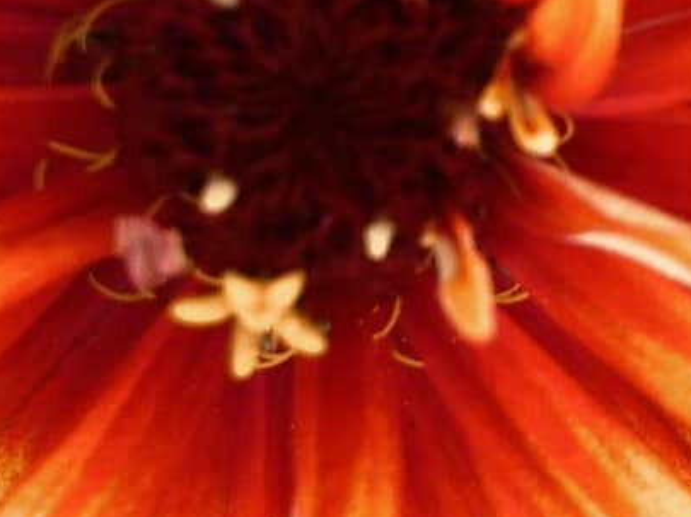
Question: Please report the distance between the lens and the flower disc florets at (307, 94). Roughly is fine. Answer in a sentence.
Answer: The distance between the lens and the flower disc florets at (307, 94) is 168 millimetres.

